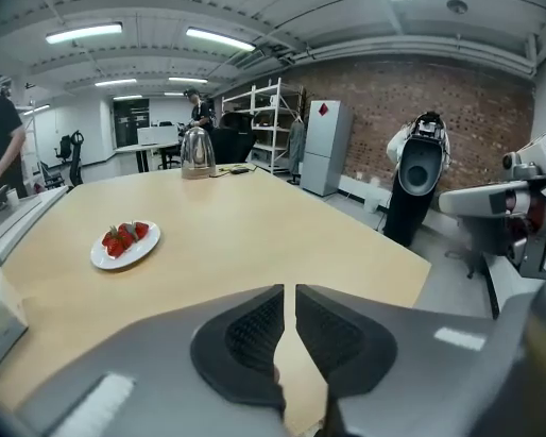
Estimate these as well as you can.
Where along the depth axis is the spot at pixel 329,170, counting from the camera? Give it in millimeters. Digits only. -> 2366
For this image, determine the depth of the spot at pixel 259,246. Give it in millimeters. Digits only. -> 318
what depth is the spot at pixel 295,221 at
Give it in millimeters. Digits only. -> 409
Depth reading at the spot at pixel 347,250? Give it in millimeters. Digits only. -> 315
